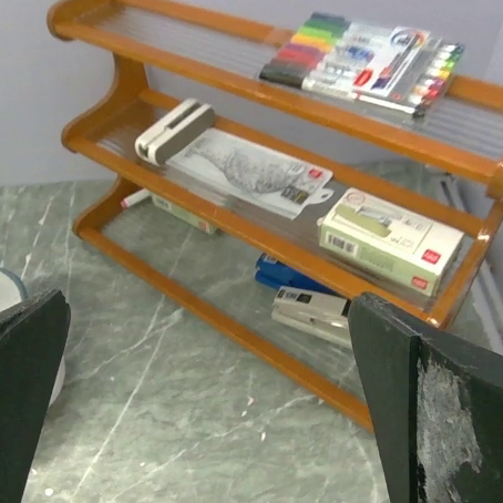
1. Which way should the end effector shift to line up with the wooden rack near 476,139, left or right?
right
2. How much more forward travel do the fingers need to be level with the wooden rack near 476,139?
approx. 19.3 centimetres
